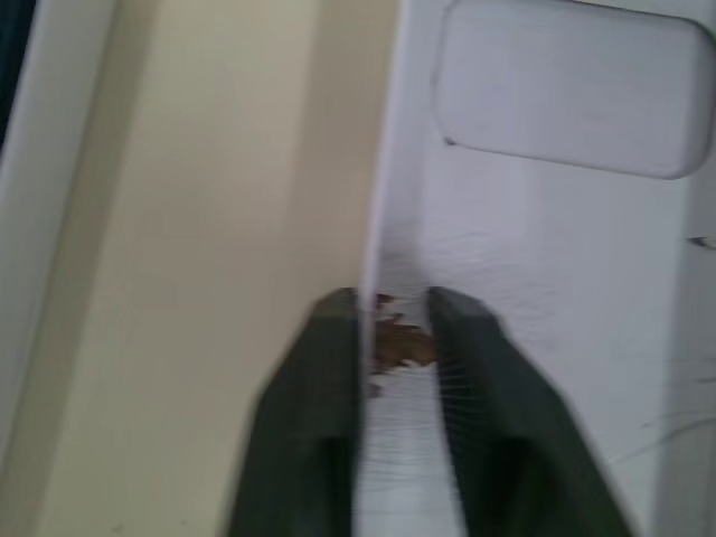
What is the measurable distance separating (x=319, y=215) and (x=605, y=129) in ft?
0.251

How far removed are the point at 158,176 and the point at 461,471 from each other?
0.098 metres

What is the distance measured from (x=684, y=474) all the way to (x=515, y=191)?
3.14 inches

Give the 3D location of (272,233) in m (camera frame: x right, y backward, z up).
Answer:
(-0.020, -0.111, 0.009)

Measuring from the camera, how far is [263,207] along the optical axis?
0.368ft

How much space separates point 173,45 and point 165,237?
5.1 cm

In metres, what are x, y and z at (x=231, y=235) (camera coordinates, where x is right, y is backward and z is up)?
(-0.030, -0.111, 0.008)

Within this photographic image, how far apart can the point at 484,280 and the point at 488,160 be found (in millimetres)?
30

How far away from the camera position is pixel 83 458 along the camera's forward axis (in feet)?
0.352

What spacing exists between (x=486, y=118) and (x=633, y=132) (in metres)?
0.039

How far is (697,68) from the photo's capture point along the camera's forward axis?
114 mm

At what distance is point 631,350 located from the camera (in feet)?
0.358

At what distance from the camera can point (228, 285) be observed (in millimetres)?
110

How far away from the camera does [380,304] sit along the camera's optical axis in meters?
0.100

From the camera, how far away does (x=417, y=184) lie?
0.357 ft

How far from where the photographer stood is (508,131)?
11.1 cm

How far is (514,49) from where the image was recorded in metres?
0.112

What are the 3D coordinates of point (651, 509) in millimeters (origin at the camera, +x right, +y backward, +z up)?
(70, -103, -57)
